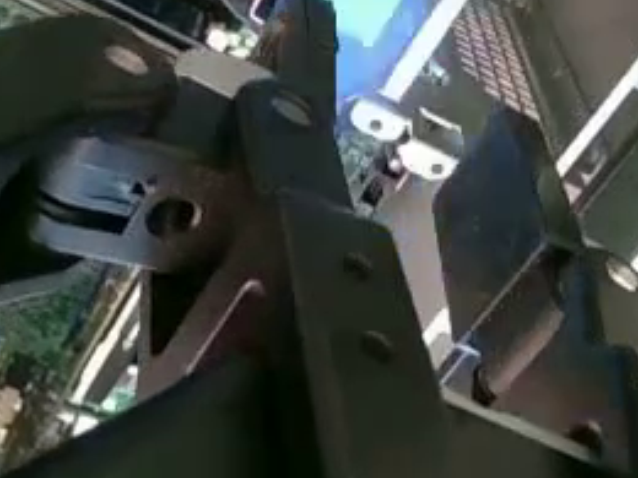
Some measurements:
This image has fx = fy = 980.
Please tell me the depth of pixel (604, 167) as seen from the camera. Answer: 8.3 inches
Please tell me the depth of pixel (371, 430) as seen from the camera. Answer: 3.0 inches
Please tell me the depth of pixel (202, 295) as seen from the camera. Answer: 4.2 inches
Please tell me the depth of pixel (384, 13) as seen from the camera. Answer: 8.0 inches
